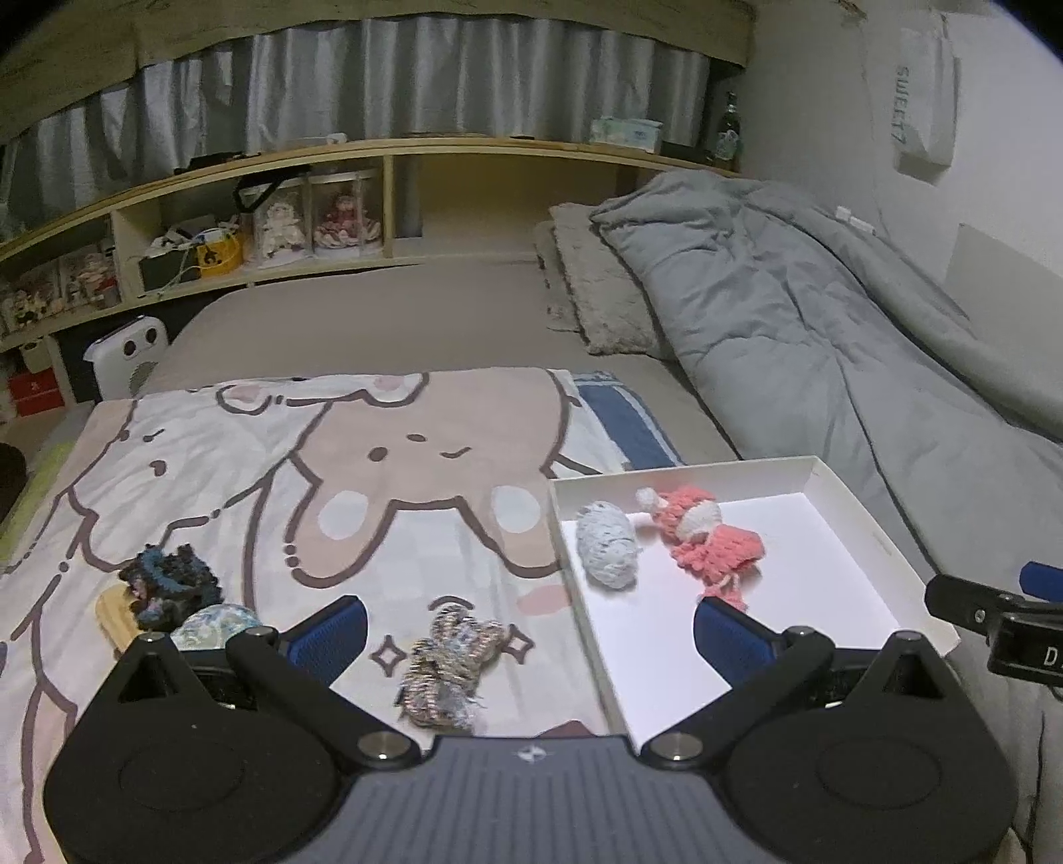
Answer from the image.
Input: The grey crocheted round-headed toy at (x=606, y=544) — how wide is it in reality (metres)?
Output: roughly 0.050 metres
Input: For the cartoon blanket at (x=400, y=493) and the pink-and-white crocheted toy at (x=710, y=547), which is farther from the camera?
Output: The cartoon blanket is further away.
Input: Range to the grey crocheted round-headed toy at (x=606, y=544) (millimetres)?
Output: Maybe 394 millimetres.
